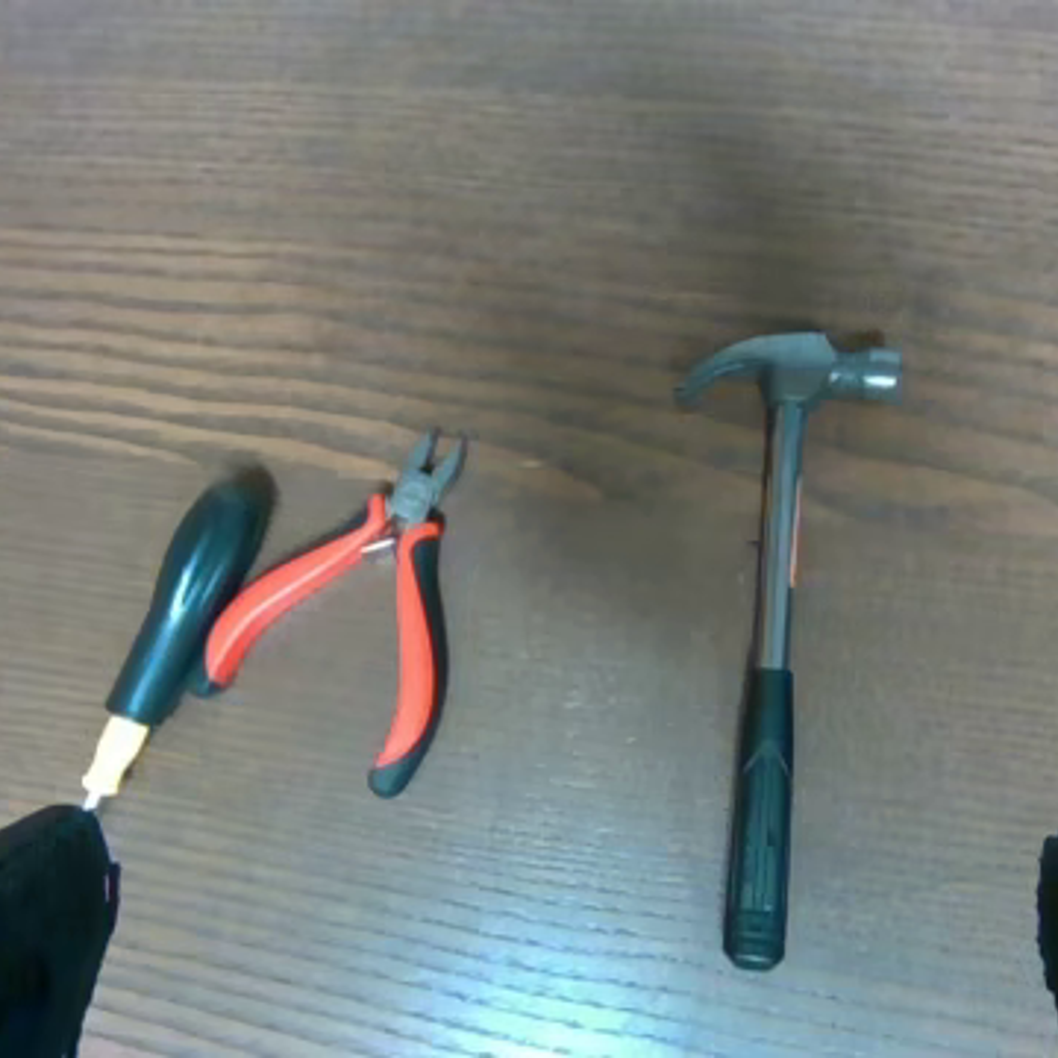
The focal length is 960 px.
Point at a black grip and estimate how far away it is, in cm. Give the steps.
Position in the image: (765, 747)
Endpoints: (753, 968), (767, 672)
Size in the image = √((767 - 753)² + (968 - 672)²) = 296 px
True size ≈ 8.1 cm
Depth = focal length · true size / size in the image = 960 · 8.1 / 296 = 26.3 cm
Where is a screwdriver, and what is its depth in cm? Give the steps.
Position in the image: (210, 556)
Endpoints: (134, 759), (246, 478)
Size in the image = √((246 - 134)² + (759 - 478)²) = 302 px
True size ≈ 9.1 cm
Depth = focal length · true size / size in the image = 960 · 9.1 / 302 = 28.9 cm
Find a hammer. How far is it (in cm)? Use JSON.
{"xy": [803, 371], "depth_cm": 29.0}
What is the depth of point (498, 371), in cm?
31.0
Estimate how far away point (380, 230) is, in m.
0.324
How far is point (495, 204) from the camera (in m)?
0.322
